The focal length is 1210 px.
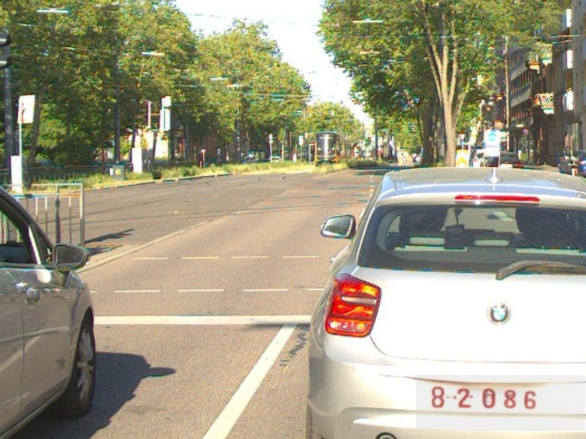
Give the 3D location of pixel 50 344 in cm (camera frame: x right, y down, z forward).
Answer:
(-115, 57, 611)

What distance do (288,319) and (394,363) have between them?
5817 mm

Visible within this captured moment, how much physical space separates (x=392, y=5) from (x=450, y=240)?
5755cm

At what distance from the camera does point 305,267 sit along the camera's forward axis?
616 inches

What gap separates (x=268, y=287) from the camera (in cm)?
1350

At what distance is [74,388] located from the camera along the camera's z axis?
7008 mm

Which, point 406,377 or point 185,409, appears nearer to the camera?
point 406,377

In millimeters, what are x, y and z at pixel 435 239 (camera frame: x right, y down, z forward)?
(679, 92, 5774)

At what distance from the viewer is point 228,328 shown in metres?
10.6

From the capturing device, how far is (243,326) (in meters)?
10.6

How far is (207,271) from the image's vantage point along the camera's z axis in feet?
50.5

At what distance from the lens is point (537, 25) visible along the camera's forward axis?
208ft

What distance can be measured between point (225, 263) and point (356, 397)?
11.2 meters

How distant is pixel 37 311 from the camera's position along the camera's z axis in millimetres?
5967

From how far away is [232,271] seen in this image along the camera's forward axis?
1537cm

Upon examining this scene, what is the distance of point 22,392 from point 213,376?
283 cm

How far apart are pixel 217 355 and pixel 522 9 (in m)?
55.2

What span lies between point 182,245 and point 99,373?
39.2 ft

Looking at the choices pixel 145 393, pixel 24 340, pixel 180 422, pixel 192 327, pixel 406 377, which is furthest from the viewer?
pixel 192 327

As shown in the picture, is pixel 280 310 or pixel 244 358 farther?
pixel 280 310

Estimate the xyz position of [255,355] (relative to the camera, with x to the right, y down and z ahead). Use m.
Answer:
(-0.26, 0.95, 9.06)

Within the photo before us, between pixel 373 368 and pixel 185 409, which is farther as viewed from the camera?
pixel 185 409

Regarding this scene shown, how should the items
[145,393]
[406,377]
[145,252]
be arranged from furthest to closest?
[145,252] → [145,393] → [406,377]
